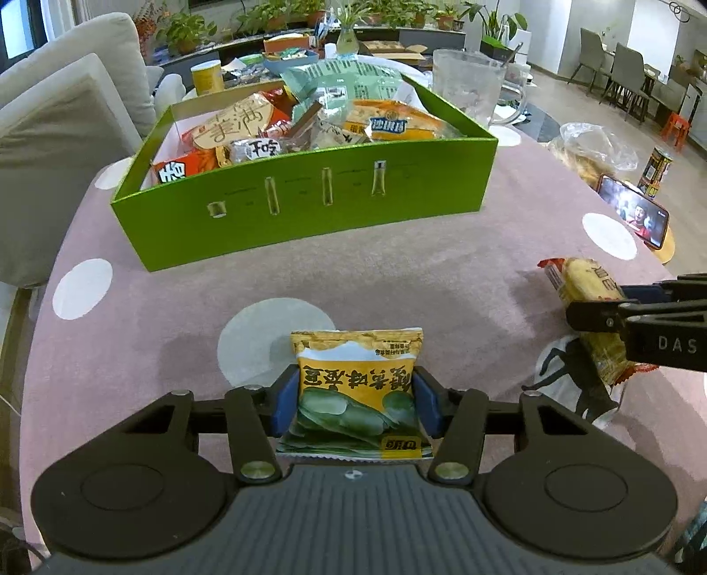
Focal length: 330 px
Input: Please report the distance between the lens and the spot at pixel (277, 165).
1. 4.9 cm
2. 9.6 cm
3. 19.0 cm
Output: 3
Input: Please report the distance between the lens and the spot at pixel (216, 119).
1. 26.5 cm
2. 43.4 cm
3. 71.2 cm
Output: 1
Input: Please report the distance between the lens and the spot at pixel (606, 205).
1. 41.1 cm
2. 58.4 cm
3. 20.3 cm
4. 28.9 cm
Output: 4
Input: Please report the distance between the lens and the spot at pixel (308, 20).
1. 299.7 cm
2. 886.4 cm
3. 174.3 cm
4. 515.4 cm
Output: 3
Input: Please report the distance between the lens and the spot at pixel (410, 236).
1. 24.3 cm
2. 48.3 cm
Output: 1
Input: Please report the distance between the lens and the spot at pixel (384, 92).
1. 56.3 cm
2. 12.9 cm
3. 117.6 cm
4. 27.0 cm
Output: 4
